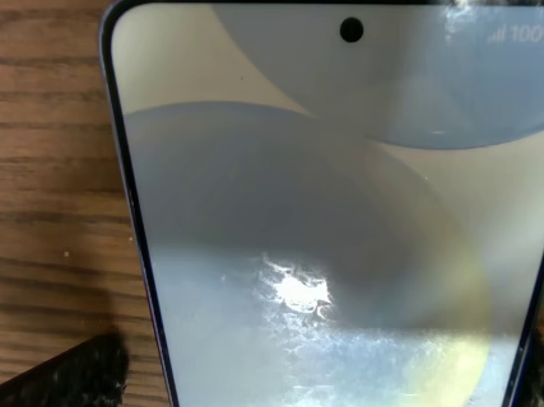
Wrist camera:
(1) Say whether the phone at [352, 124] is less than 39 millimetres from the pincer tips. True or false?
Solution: false
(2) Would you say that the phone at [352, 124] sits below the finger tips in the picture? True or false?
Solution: false
